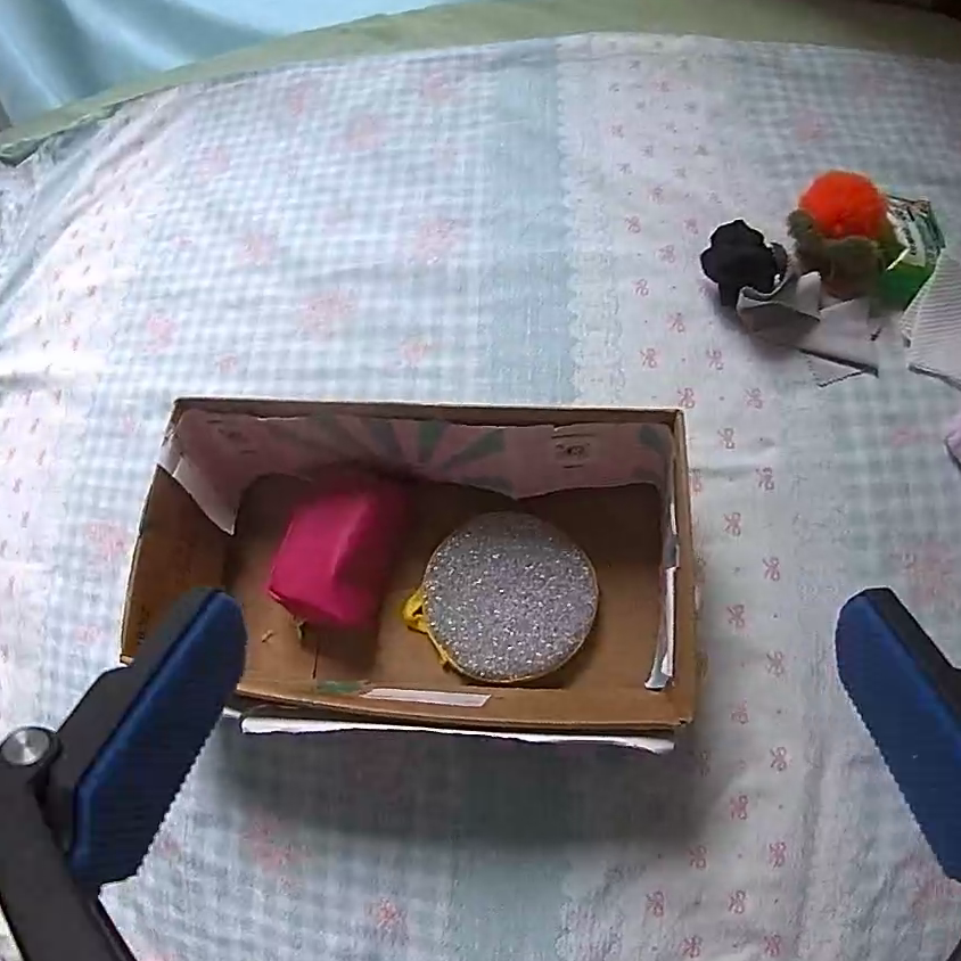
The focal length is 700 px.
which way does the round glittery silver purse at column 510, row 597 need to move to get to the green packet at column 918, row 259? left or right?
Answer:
right
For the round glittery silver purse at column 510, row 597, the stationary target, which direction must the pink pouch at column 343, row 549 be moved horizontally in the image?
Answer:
right
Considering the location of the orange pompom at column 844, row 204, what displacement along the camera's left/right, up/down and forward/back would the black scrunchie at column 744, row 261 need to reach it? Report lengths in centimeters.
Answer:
8.2 cm right, 4.7 cm up and 0.1 cm back
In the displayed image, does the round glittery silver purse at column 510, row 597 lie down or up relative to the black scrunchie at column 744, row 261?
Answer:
down
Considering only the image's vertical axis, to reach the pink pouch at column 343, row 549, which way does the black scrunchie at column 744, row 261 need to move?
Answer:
down
